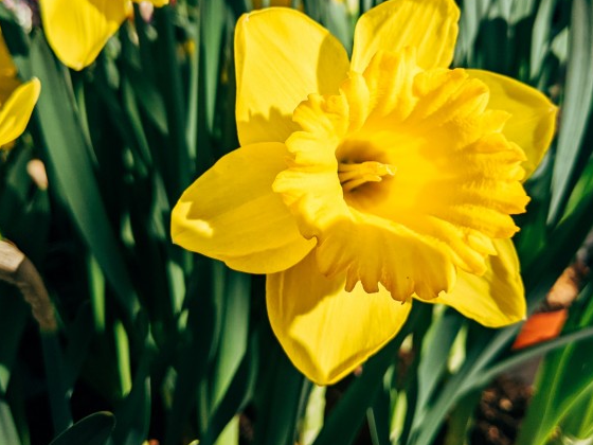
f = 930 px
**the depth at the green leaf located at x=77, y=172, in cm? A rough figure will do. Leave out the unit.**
24

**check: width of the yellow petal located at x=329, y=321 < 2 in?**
Yep.

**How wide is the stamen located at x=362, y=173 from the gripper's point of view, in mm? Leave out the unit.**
5

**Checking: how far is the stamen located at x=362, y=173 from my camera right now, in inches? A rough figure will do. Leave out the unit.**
9

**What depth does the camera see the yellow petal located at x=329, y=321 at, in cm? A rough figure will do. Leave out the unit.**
21

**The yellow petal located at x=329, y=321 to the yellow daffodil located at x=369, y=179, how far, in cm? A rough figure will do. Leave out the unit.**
4

